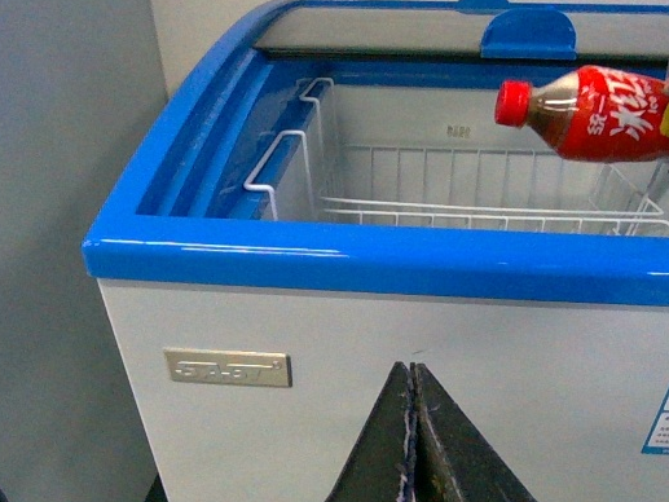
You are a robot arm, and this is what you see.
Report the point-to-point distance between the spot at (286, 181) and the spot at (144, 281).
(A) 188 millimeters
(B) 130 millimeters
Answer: A
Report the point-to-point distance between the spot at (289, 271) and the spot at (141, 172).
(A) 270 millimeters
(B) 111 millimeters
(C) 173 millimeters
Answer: B
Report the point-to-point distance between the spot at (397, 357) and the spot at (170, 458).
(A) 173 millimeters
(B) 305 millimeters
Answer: A
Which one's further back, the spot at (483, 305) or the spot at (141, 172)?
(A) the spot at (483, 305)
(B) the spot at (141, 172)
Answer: B
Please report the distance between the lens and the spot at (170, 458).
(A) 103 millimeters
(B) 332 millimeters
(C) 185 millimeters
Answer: B
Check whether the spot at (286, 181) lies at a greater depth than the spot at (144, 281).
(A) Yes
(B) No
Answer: A
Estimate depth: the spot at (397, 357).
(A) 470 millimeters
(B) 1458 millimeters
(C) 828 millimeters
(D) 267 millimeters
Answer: D
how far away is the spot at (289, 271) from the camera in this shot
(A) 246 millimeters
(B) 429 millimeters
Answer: A
